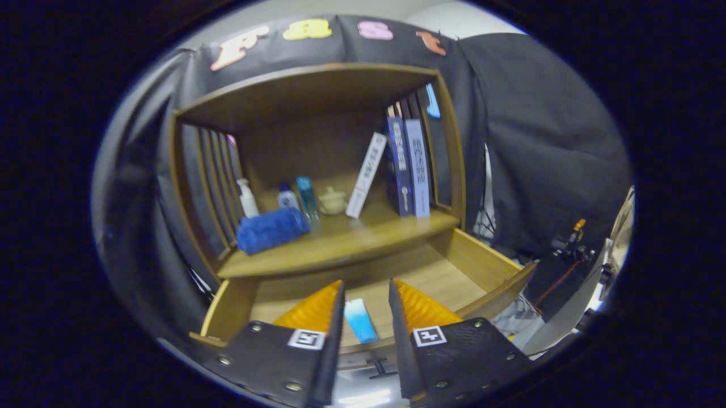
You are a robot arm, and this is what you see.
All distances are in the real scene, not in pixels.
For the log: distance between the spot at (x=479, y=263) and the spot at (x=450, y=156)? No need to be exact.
About 256 millimeters
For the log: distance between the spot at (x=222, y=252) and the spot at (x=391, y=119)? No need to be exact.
About 528 millimeters
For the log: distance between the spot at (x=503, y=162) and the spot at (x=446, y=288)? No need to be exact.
About 985 millimeters
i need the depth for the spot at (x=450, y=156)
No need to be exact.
About 351 millimeters
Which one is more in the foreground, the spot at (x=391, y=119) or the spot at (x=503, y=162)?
The spot at (x=391, y=119)
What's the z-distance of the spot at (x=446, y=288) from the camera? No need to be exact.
About 311 millimeters
